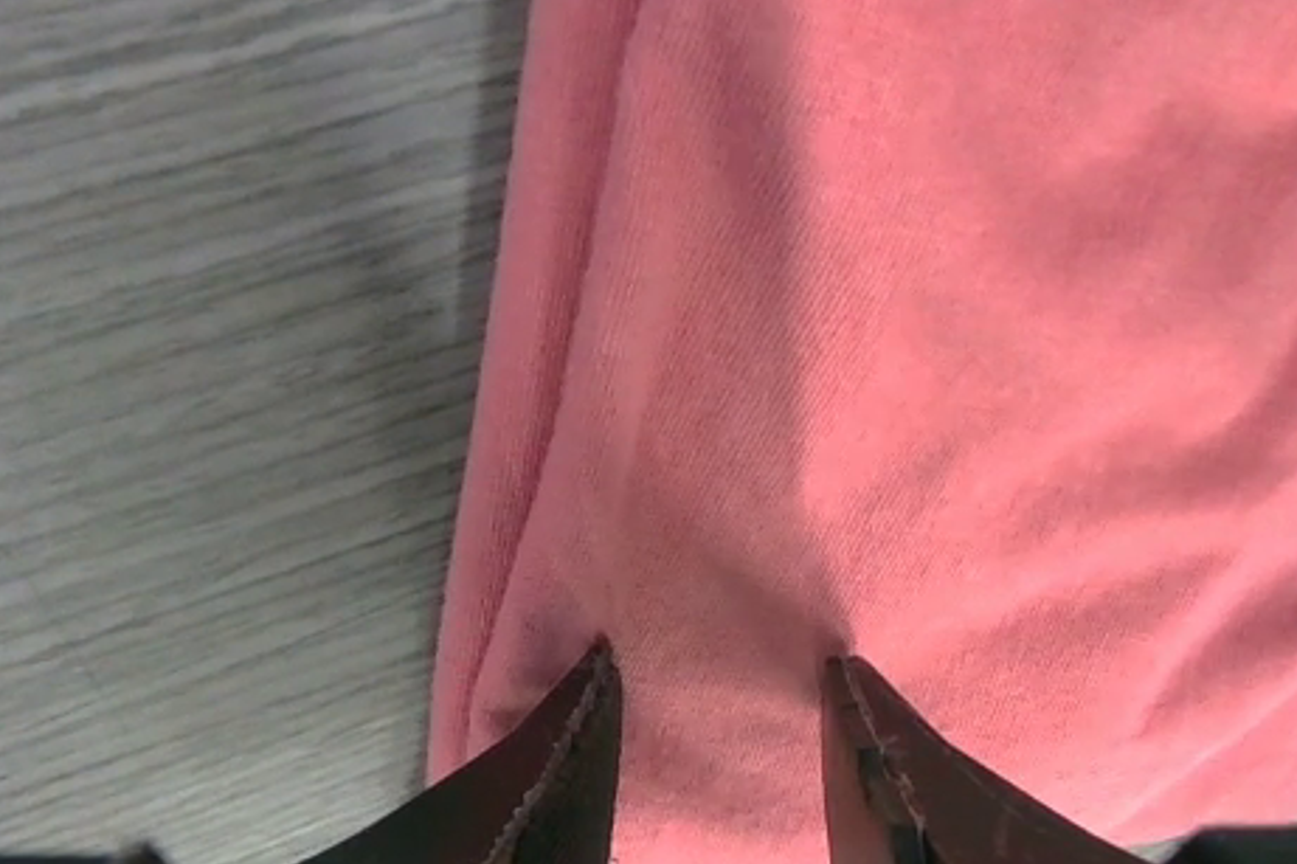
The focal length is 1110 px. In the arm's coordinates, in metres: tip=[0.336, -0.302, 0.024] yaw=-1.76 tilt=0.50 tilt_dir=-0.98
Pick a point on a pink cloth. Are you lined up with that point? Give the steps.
Pink cloth: pixel (1019, 257)
Where the gripper would land: (726, 673)
Offset right in the picture ≈ 0.036 m
Offset up in the picture ≈ 0.055 m
Picture right, in the arm's axes = (cos(yaw), sin(yaw)) = (cos(-1.76), sin(-1.76)) = (-0.188, -0.982)
Picture up, in the arm's axes = (-sin(yaw), cos(yaw)) = (0.982, -0.188)
Move = offset right · picture right + offset up · picture up = 0.036 · (-0.188, -0.982) + 0.055 · (0.982, -0.188) = (0.047, -0.046) m
New position = tip + move = (0.336, -0.302) + (0.047, -0.046) = (0.383, -0.348) m
Distance to move = √(0.047² + (-0.046)²) = 0.066 m
Lined up (within 0.02 m)? 0.066 ≥ 0.02, so no
